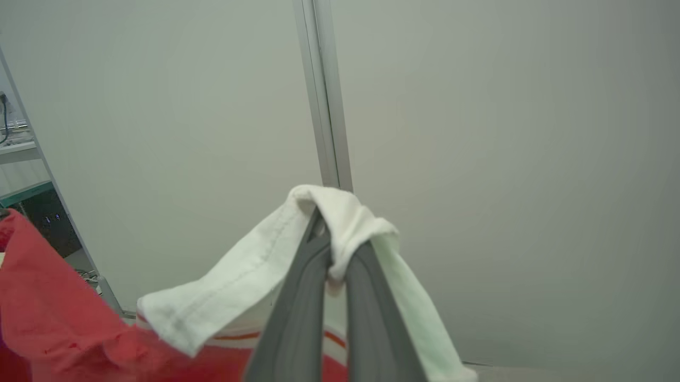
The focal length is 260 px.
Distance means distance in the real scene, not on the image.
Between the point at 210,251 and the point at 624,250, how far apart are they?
961mm

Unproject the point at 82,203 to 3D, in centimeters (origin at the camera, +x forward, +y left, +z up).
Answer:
(81.9, 83.9, -5.3)

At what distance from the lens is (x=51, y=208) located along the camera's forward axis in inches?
64.74

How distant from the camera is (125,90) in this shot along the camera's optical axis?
2.091ft

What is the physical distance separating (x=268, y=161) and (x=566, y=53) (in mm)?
590

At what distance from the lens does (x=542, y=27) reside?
40.2cm

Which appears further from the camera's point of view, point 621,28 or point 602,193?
point 602,193

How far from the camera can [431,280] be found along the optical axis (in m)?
0.60

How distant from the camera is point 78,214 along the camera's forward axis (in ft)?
2.76

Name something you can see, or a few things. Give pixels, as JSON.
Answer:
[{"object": "dark box", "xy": [44, 219]}, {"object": "shelf", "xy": [18, 152]}]

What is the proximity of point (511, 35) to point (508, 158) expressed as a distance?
0.21 metres

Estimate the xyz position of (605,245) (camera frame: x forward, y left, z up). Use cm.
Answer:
(47.8, -51.6, -11.2)

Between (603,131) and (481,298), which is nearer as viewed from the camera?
(603,131)

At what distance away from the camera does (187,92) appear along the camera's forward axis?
0.60m

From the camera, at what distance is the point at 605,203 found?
0.46 meters

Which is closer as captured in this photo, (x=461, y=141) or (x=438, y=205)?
(x=461, y=141)

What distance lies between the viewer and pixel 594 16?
1.244ft

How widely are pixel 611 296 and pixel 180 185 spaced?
1.03 m
